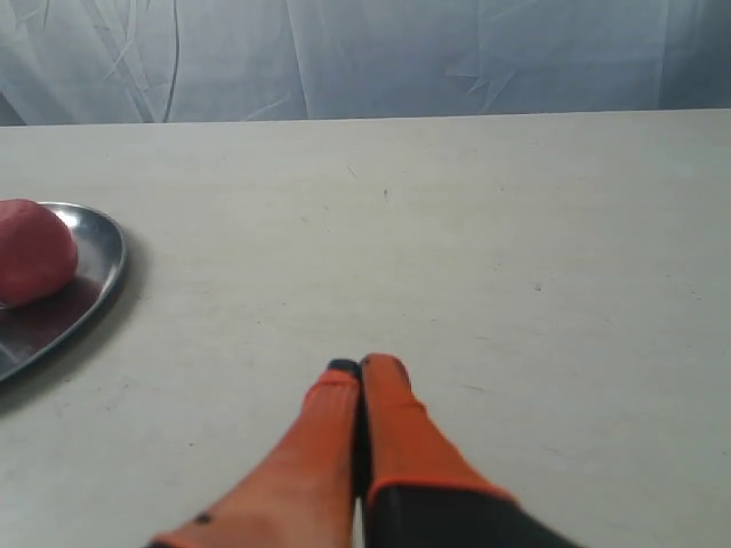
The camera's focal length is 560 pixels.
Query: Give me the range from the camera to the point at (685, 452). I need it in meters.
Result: 0.281 m from the camera.
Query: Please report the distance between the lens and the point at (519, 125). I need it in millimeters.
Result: The point at (519, 125) sits about 611 mm away.
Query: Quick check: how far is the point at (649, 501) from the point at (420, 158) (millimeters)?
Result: That's roughly 380 mm.
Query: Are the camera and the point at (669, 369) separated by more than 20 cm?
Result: Yes.
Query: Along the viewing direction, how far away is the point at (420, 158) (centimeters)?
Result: Roughly 56.9 cm from the viewpoint.
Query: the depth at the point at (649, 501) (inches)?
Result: Depth: 10.3 in.
